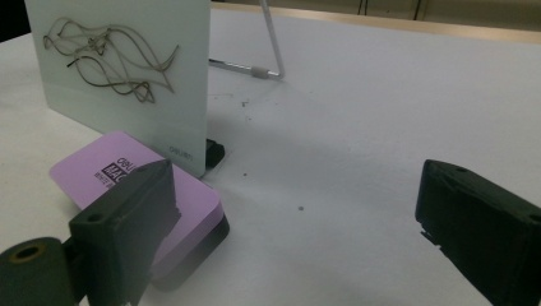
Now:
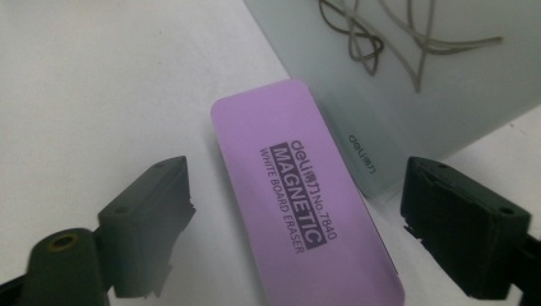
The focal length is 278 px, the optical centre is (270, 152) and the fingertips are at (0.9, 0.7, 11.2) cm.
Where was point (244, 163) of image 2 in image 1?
[82, 187]
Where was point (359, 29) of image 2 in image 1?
[135, 85]
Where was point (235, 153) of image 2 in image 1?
[74, 185]
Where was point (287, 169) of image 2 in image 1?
[117, 174]
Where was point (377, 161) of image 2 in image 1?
[188, 149]
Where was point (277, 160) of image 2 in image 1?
[108, 173]
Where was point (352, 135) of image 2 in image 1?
[170, 146]
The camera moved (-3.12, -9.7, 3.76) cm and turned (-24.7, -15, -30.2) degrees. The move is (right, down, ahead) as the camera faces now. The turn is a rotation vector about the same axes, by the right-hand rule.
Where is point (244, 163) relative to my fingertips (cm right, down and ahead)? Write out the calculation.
Match in image 1: (82, 187)
Lens distortion: small
With the camera's turn undone = (82, 187) rotated by (24.7, 15, 30.2) degrees = (197, -9)
Parallax in y = -9 − 163 = -172 px
Pixels from centre = -9 − 152 = -161 px
Depth = (focal length × move down − pixels from centre × move ahead) / parallax = (278 × (-9.7) − (-161) × 3.76) / (-172) = (-2696.6 − (-605.36)) / (-172) = -2091.24 / (-172) = 12.2 cm
Right of the camera = (x − centre x) × depth / focal length = (244 − 270) × 12.2 / 278 = -1.1 cm
Down from the camera = (y − centre y) × depth / focal length = (163 − 152) × 12.2 / 278 = 0.5 cm
Offset = (right, down, depth) − fingertips = (-1.1, 0.5, 12.2) − (0.9, 0.7, 11.2) = (-2.0, -0.2, 1.0) cm
Is that point where the fingertips would close? maybe
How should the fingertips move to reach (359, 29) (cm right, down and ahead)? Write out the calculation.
Match in image 1: (135, 85)
Lens distortion: small
With the camera's turn undone = (135, 85) rotated by (24.7, 15, 30.2) degrees = (285, -107)
Parallax in y = -107 − 29 = -136 px
Pixels from centre = -107 − 152 = -259 px
Depth = (focal length × move down − pixels from centre × move ahead) / parallax = (278 × (-9.7) − (-259) × 3.76) / (-136) = (-2696.6 − (-973.84)) / (-136) = -1722.76 / (-136) = 12.7 cm
Right of the camera = (x − centre x) × depth / focal length = (359 − 270) × 12.7 / 278 = 4.1 cm
Down from the camera = (y − centre y) × depth / focal length = (29 − 152) × 12.7 / 278 = -5.6 cm
Offset = (right, down, depth) − fingertips = (4.1, -5.6, 12.7) − (0.9, 0.7, 11.2) = (3.2, -6.3, 1.5) cm
Is that point where the fingertips would close? no
